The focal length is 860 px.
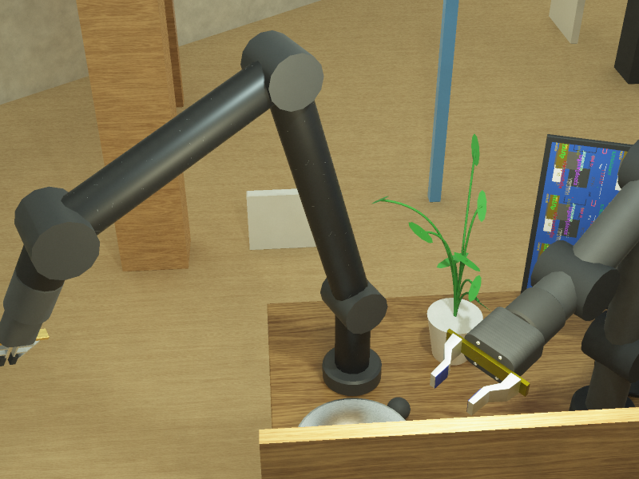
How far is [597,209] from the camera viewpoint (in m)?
1.40

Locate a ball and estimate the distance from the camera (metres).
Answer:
(400, 406), 1.428 metres

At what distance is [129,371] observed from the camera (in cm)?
253.6

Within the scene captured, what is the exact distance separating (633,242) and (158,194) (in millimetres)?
1858

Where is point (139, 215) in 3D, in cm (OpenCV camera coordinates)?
(-58.3, -7.6, 279.8)

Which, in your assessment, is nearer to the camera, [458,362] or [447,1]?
[458,362]

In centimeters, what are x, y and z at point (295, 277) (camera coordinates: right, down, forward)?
(-7.9, 12.7, 289.8)

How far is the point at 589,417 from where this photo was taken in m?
0.95

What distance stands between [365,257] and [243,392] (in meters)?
0.74

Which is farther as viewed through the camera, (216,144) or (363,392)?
(363,392)

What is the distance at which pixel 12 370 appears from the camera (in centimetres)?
254.4

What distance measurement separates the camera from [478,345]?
3.586 ft

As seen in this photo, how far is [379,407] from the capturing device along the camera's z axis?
55.31 inches

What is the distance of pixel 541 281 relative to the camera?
3.794 ft

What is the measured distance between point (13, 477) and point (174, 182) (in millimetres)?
998

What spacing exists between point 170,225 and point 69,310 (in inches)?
16.52

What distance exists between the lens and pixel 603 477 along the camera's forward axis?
0.99 m

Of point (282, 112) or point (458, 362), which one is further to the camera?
point (458, 362)
